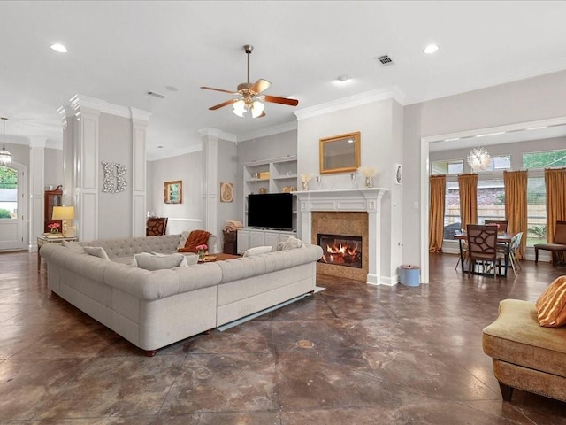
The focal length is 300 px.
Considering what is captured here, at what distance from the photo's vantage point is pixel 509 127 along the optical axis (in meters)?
4.48

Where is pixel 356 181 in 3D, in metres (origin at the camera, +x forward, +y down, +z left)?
(5.43, -0.54, -1.32)

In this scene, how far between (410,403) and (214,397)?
1318 millimetres

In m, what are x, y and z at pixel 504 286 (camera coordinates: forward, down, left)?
(5.09, 1.23, -3.70)

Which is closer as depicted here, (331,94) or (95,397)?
(95,397)

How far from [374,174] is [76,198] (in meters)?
5.37

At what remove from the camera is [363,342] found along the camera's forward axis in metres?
2.94

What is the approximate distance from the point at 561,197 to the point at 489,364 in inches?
283

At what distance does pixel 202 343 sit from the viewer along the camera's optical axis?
2.88 metres

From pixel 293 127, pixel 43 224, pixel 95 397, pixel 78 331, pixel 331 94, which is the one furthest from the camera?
pixel 43 224

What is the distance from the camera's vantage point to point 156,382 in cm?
224

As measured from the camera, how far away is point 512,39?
11.6 ft

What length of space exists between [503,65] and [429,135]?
135 cm

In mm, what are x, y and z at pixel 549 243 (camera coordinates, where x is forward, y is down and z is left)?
(7555, 756, -6611)

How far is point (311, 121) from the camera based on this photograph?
19.7 feet

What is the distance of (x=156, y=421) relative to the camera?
1.83 meters

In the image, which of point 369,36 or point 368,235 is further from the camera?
point 368,235

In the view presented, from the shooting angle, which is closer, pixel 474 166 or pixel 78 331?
pixel 78 331

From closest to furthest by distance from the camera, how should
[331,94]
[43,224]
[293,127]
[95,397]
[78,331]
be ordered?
[95,397], [78,331], [331,94], [293,127], [43,224]

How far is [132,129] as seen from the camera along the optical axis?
6.13 metres

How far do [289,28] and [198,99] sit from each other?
272cm

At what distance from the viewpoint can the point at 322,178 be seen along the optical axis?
588cm

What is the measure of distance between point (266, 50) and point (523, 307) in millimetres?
3746
